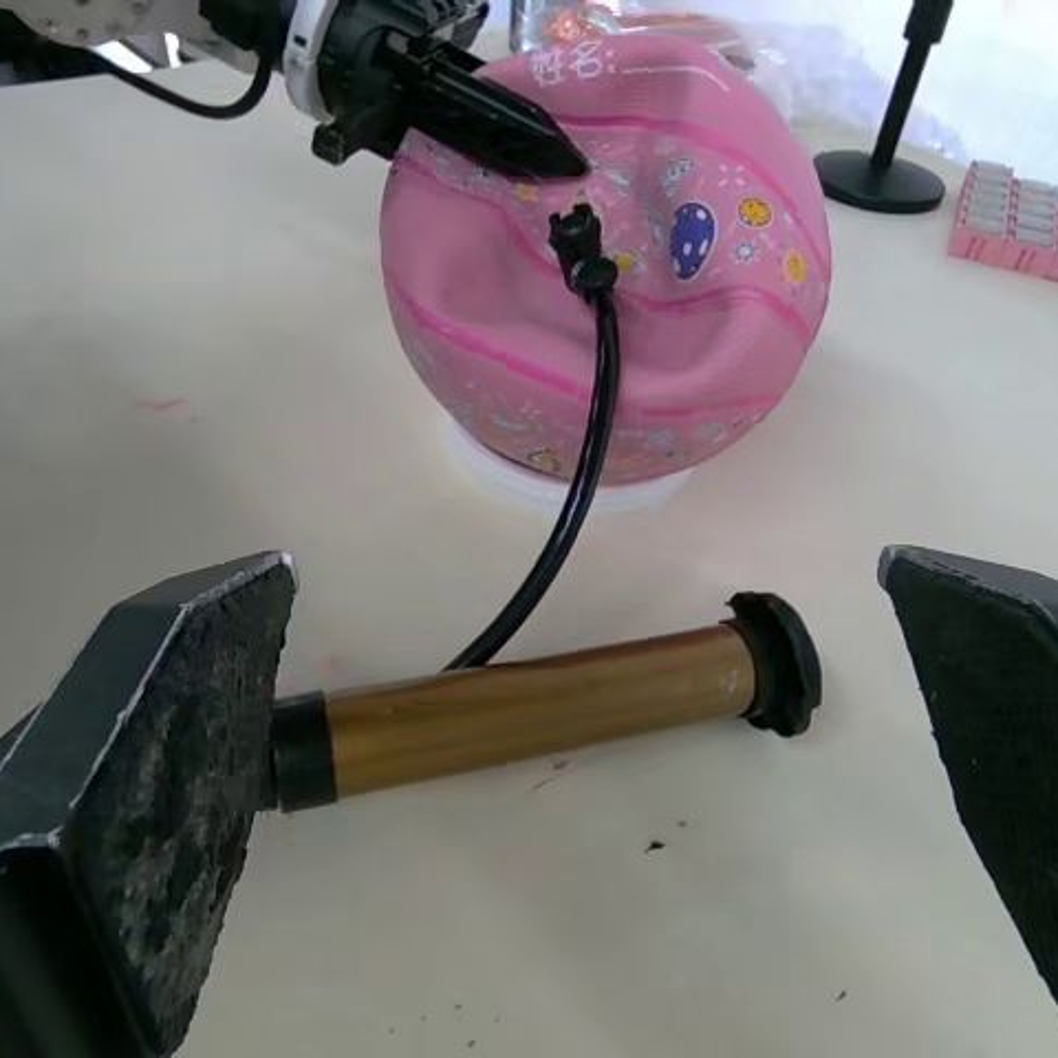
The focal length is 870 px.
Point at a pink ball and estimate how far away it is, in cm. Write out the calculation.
Location: (699, 186)
Endpoints: (393, 313), (822, 209)
Apparent size = sqrt((822 - 393)^2 + (313 - 209)^2) = 441 px
Actual size ≈ 16.0 cm
Depth = focal length * actual size / apparent size = 870 * 16.0 / 441 = 31.6 cm
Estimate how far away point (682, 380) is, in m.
0.293
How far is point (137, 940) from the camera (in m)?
0.063
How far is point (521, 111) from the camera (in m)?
0.324
